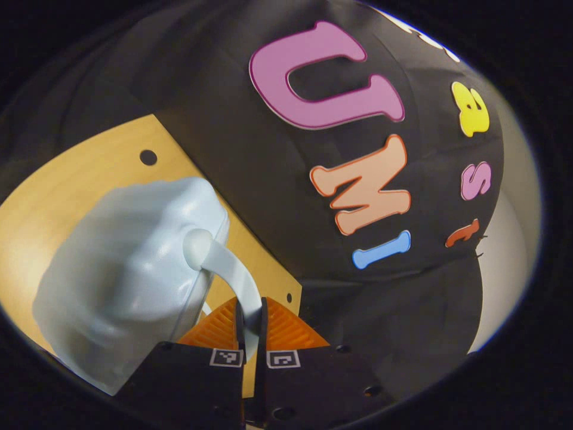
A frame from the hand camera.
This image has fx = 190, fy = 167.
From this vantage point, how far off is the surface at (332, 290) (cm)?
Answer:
Close to 96.5 centimeters.
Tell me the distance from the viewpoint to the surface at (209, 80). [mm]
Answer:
Somewhere near 345 millimeters.
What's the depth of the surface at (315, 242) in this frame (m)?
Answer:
I'd estimate 0.718 meters.
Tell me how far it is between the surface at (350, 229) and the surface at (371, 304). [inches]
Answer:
That's roughly 19.9 inches.
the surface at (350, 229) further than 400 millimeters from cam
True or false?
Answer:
true
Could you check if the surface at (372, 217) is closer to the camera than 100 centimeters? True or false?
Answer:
true
